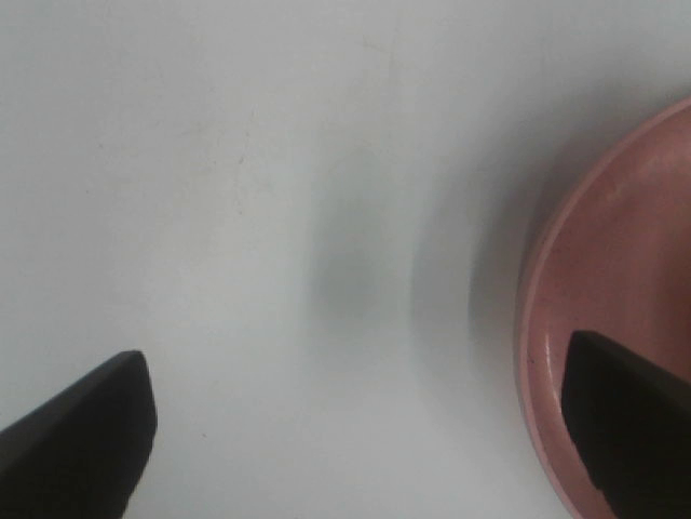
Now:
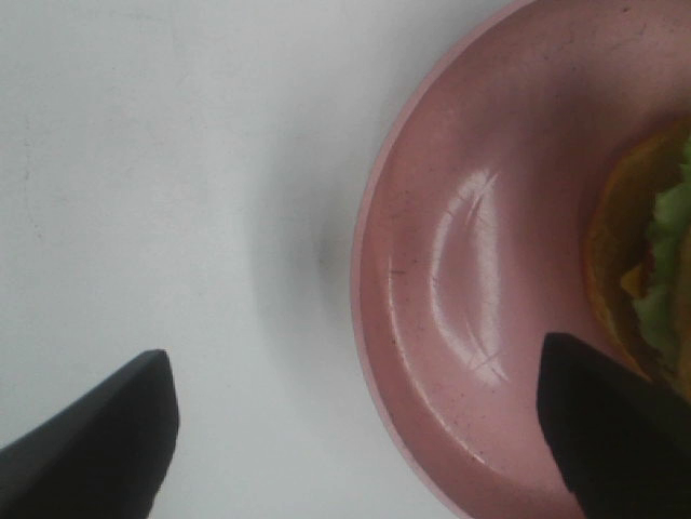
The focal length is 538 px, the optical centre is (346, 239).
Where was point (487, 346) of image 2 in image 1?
hidden
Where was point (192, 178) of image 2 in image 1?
[383, 211]
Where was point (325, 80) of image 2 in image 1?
[509, 149]
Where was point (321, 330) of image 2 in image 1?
[465, 361]
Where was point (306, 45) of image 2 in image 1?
[499, 119]
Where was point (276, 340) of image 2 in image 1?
[425, 362]
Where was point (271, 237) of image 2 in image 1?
[438, 272]
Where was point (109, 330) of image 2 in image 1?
[287, 326]
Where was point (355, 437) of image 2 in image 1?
[478, 464]
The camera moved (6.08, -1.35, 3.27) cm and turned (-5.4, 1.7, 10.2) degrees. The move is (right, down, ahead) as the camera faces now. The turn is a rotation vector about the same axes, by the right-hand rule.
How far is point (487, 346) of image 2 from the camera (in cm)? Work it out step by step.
Same point in image 1: hidden, so can't triangulate
Estimated depth ≈ 21.1 cm
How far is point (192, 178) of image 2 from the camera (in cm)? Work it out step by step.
Same point in image 1: (383, 211)
Lens distortion: small
Without the rotation = (383, 211) rotated by (5.4, -1.7, -10.2) degrees = (357, 155)
Shift in x = 357 - 192 = 165 px
Pixels from centre = 357 - 346 = 11 px
Depth = (focal length * move right - pixels from centre * move ahead) / shift = (538 * 6.08 - 11 * 3.27) / 165 = (3271.04 - 35.97) / 165 = 3235.07 / 165 = 19.6 cm
